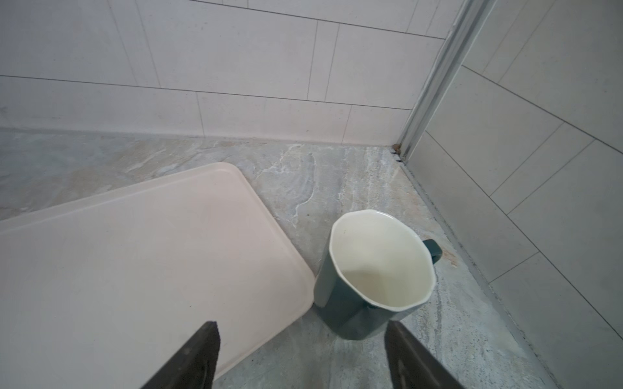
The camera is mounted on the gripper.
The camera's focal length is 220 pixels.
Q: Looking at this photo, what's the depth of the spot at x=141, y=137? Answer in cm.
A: 44.1 cm
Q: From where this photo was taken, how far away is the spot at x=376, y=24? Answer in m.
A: 0.389 m
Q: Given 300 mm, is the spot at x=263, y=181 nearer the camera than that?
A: No
